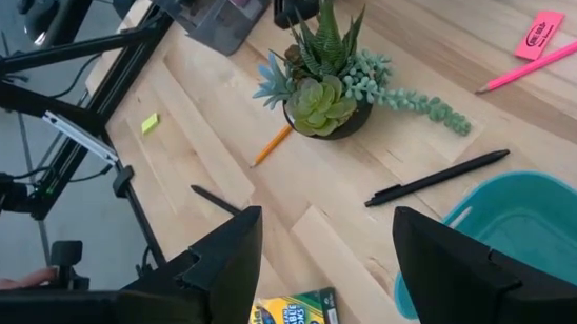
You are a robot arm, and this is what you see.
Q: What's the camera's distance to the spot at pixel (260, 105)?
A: 49.8 cm.
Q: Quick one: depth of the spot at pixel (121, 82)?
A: 71.2 cm.
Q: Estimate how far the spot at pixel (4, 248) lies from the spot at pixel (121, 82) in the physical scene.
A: 312.5 cm.
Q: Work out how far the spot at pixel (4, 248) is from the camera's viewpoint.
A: 291.4 cm.
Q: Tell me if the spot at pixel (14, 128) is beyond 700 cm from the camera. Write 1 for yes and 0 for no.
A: 0
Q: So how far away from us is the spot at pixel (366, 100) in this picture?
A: 34.7 cm.
